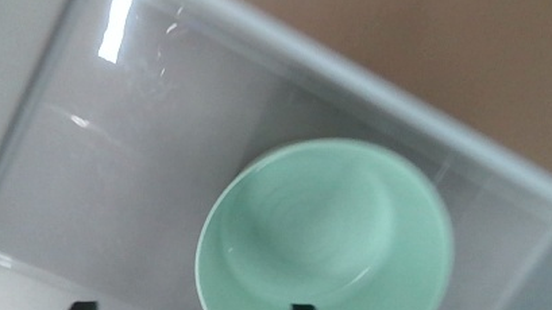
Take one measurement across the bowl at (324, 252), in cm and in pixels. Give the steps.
Physical size: about 12.2 cm
Edges: (195, 265), (452, 242)
Size in the image = sqrt((452 - 195)^2 + (265 - 242)^2) = 258 px
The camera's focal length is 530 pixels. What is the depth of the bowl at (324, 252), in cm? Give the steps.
Distance = focal length * physical size / size in the image = 530 * 12.2 / 258 = 25.1 cm
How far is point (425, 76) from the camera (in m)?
0.258
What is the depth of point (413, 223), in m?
0.256
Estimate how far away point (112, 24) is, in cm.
25.0
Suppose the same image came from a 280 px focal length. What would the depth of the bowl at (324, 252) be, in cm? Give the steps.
Distance = focal length * physical size / size in the image = 280 * 12.2 / 258 = 13.2 cm
